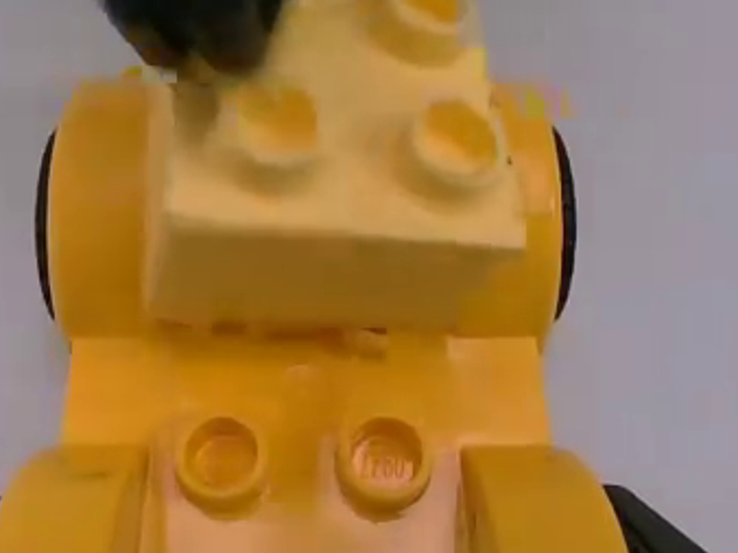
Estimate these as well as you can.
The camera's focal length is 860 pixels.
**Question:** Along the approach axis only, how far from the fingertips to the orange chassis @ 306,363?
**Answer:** 7 millimetres.

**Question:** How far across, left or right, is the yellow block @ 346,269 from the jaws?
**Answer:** Right by 4 millimetres.

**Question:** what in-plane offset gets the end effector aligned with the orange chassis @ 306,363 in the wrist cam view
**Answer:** Right by 0 millimetres / up by 19 millimetres.

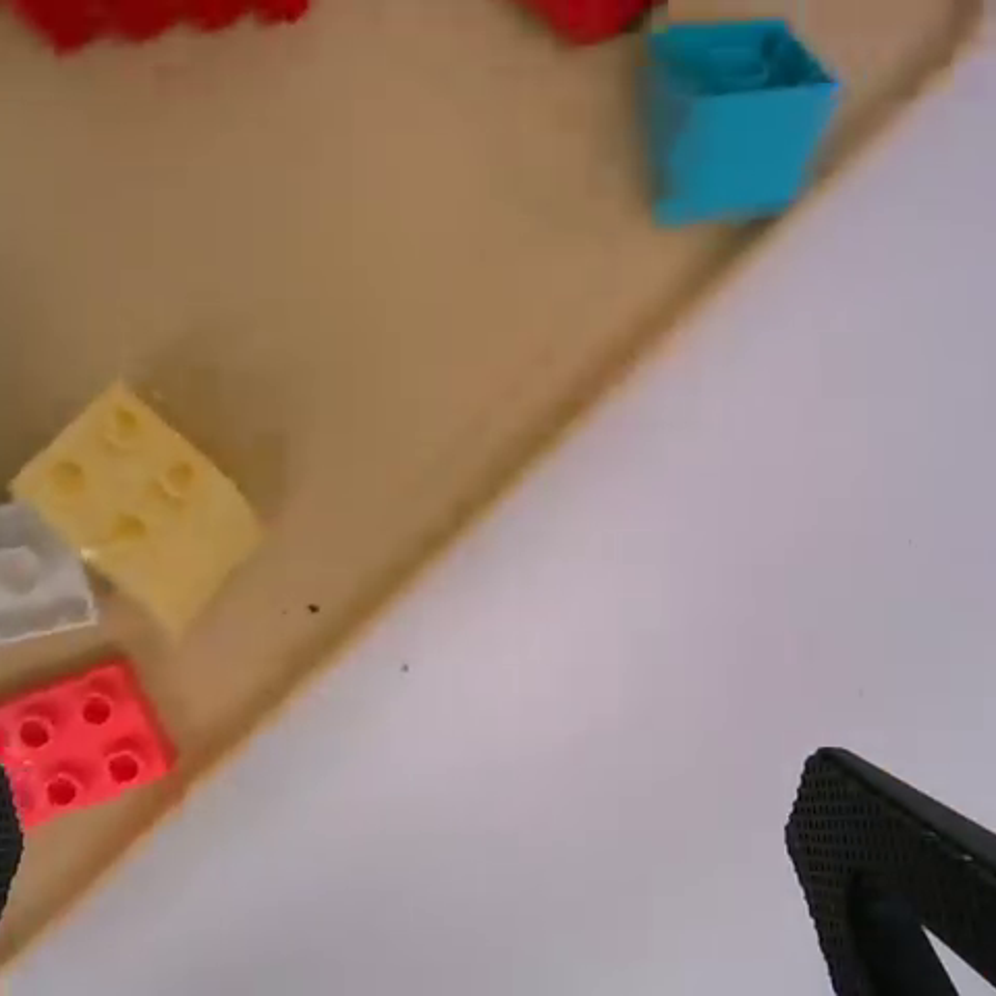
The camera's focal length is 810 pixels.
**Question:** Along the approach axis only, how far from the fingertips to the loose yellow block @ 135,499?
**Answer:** 90 millimetres.

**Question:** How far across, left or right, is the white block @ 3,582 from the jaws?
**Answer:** Left by 97 millimetres.

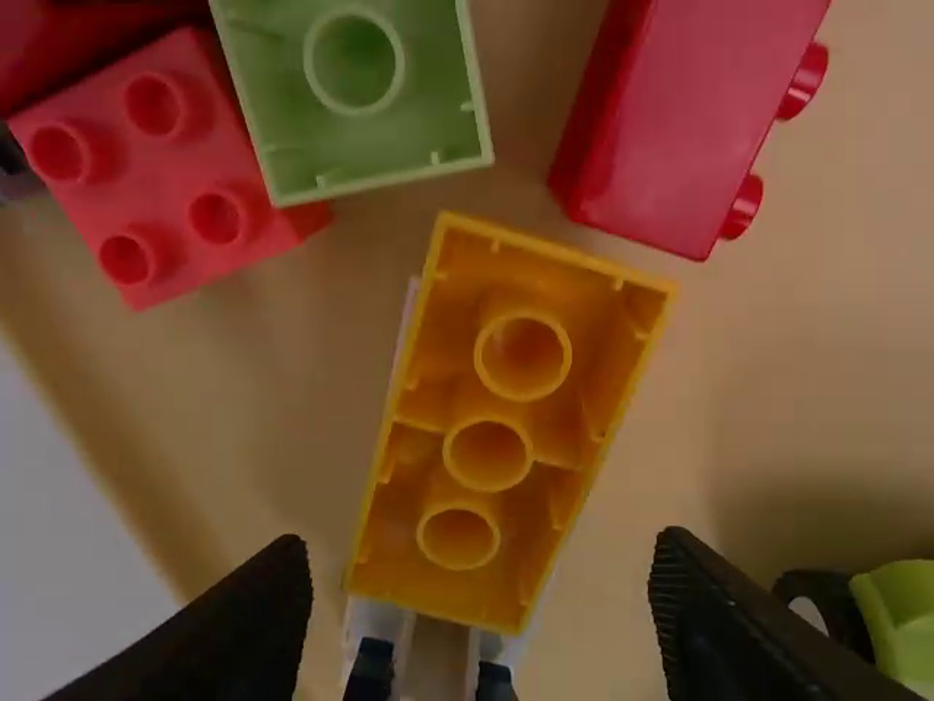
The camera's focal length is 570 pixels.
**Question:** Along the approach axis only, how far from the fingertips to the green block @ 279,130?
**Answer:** 16 millimetres.

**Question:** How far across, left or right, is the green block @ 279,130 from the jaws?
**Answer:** Left by 29 millimetres.

